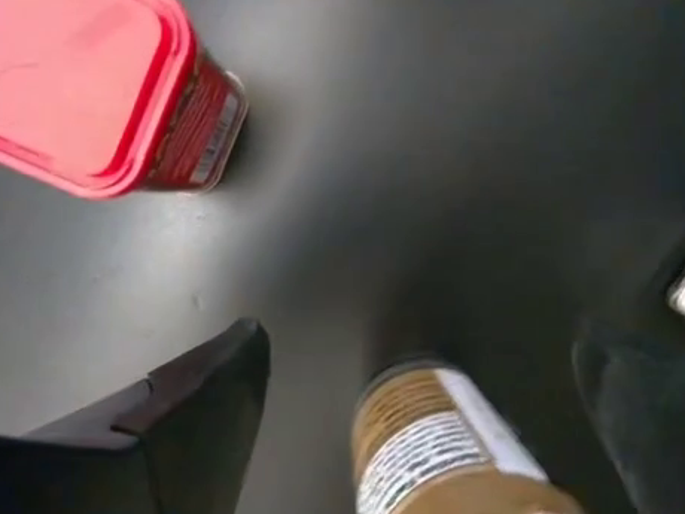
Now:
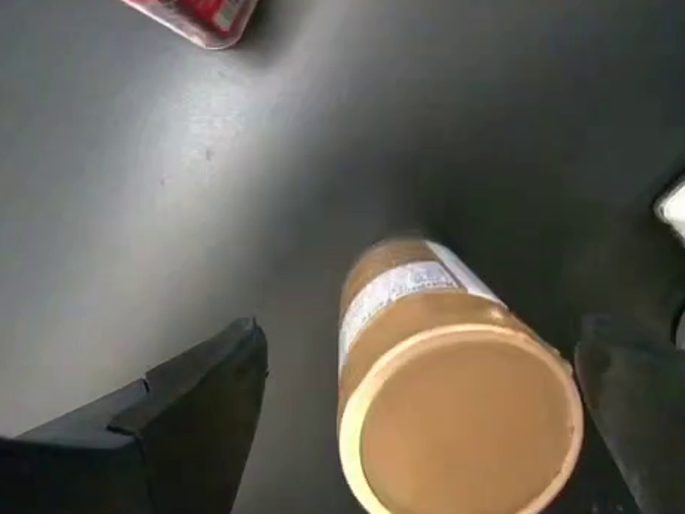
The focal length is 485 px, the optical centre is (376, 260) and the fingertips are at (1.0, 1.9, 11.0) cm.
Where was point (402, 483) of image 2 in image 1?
out of view
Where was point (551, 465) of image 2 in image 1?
out of view
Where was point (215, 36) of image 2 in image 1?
[192, 187]
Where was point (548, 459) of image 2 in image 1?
out of view
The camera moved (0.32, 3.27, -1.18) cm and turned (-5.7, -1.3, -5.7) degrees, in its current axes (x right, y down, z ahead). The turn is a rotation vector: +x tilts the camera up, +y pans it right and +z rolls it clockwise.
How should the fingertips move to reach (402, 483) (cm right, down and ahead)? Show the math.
Match in image 1: out of view, so can't triangulate
Depth by eye ≈ 9.8 cm
Right of the camera = (x - centre x) * depth / focal length = (402 - 376) * 9.8 / 485 = 0.5 cm
Down from the camera = (y - centre y) * depth / focal length = (483 - 260) * 9.8 / 485 = 4.5 cm
From the fingertips = (right, down, depth) - fingertips = (0.5, 4.5, 9.8) - (1.0, 1.9, 11.0) = (-0.5, 2.6, -1.2) cm
Would closing now pinch that exact spot? no
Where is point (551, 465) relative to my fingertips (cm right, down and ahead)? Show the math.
Match in image 1: out of view, so can't triangulate
Depth by eye ≈ 10.0 cm
Right of the camera = (x - centre x) * depth / focal length = (551 - 376) * 10.0 / 485 = 3.6 cm
Down from the camera = (y - centre y) * depth / focal length = (465 - 260) * 10.0 / 485 = 4.2 cm
From the fingertips = (right, down, depth) - fingertips = (3.6, 4.2, 10.0) - (1.0, 1.9, 11.0) = (2.6, 2.3, -1.0) cm
Would closing now pinch that exact spot? no
